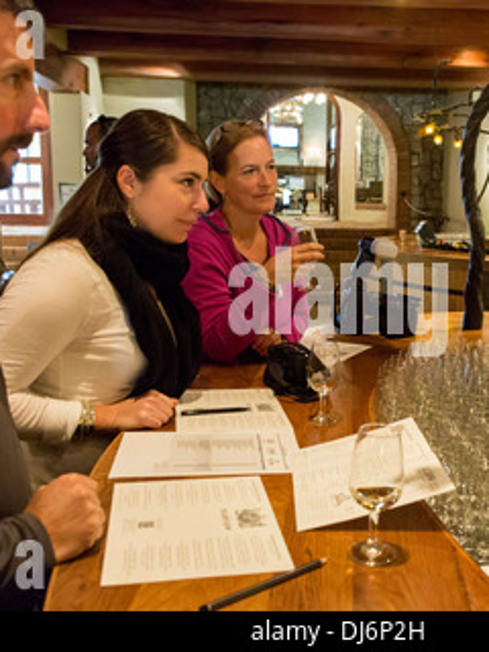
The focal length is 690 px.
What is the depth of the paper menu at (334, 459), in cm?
138.0
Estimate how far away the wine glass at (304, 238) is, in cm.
278.1
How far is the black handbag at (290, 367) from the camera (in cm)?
208.0
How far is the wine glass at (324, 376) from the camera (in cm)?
192.3
